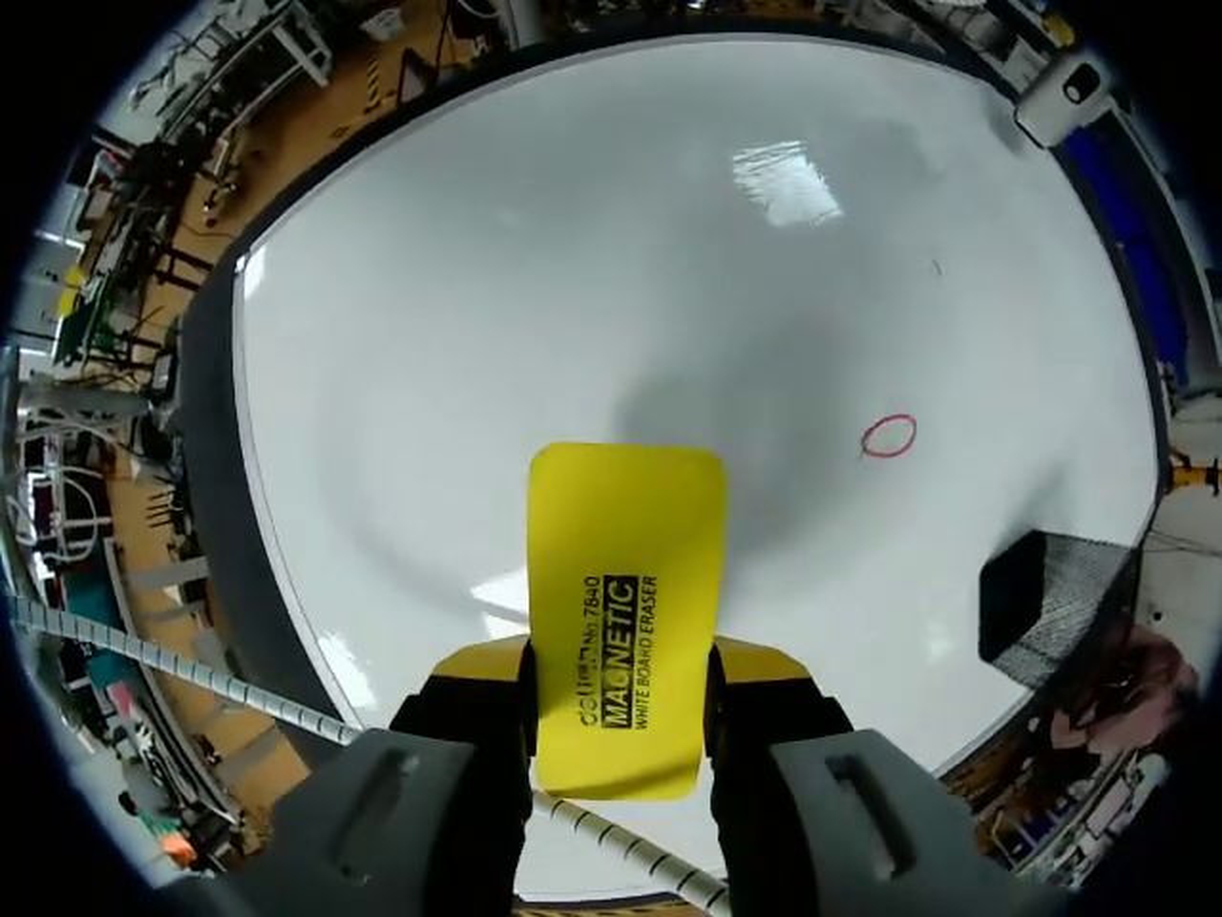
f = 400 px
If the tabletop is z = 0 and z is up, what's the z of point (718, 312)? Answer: roughly 0.0 centimetres
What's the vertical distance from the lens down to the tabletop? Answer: roughly 17.0 centimetres
